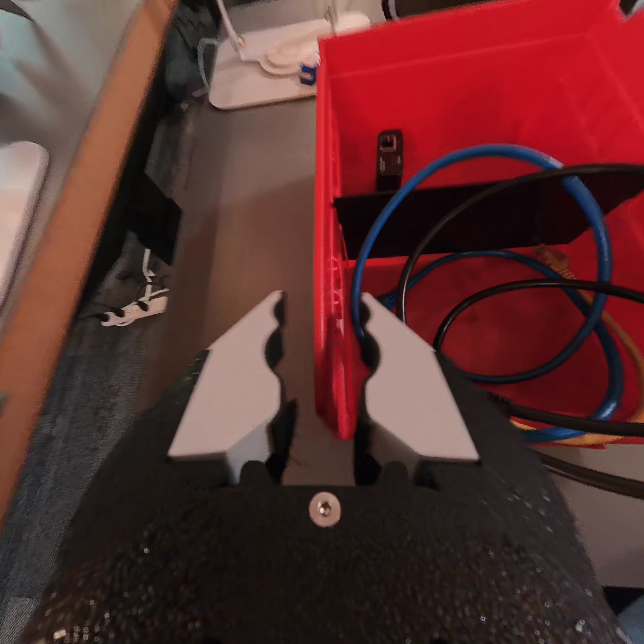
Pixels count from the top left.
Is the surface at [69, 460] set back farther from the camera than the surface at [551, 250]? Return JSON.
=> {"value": true}
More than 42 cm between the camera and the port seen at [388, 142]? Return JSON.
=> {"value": false}
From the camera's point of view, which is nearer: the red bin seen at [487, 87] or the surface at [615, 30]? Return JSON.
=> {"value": "surface at [615, 30]"}
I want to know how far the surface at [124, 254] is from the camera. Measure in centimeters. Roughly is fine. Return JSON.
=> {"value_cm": 115}
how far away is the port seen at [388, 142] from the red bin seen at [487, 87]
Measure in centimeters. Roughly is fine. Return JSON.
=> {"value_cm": 10}
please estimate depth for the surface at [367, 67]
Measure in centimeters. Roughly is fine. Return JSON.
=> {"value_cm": 22}
